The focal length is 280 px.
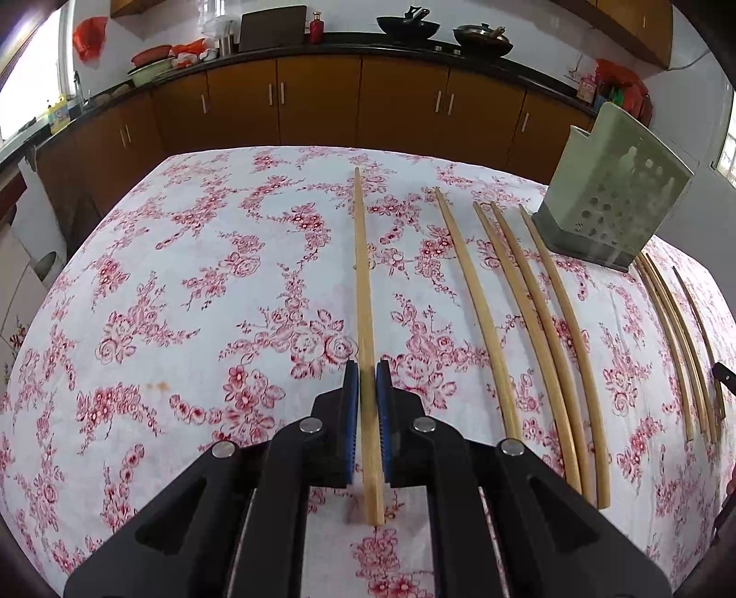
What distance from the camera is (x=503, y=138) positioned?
1.086 m

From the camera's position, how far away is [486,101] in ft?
3.143

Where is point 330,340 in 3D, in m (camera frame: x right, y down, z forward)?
(-0.018, 0.020, 0.139)

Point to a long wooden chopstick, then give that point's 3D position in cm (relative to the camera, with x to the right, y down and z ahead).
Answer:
(362, 276), at (-0.3, -1.3, 16.7)

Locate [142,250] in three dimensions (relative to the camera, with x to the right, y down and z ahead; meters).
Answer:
(-0.173, -0.037, 0.166)

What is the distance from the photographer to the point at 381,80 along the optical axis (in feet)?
3.102

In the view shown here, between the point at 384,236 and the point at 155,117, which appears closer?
the point at 384,236

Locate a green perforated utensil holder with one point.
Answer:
[612, 207]

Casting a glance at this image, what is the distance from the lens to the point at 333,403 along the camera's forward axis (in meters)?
0.093

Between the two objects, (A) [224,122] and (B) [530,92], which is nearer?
(B) [530,92]

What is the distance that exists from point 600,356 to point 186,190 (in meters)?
0.376

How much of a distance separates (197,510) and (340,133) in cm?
138.0

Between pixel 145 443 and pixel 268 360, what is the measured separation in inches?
3.14

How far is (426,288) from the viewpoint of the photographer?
6.51 inches

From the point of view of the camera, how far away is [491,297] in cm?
16.6

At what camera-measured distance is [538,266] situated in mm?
192

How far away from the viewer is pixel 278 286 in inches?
6.21

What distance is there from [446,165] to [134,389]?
1.084ft

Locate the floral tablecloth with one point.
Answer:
[184, 299]

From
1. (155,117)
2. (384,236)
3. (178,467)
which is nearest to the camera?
(178,467)
